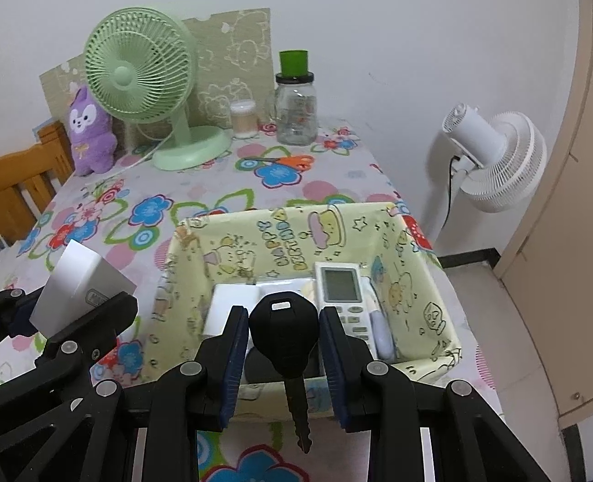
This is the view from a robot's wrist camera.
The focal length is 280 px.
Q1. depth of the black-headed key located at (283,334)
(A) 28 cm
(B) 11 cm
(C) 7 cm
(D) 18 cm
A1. B

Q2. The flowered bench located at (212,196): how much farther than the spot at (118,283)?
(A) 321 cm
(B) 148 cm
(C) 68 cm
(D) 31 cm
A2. D

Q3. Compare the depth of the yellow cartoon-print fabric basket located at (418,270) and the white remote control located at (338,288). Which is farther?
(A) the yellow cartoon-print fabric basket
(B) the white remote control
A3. B

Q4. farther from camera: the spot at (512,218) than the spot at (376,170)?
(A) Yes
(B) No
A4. A

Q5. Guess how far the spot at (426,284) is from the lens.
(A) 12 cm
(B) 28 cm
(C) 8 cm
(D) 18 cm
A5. D

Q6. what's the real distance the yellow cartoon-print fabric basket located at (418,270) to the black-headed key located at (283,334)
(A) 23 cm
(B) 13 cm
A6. B

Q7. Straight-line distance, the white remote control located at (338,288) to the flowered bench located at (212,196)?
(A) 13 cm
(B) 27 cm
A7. B

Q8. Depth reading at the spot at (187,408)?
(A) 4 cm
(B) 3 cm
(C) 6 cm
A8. C

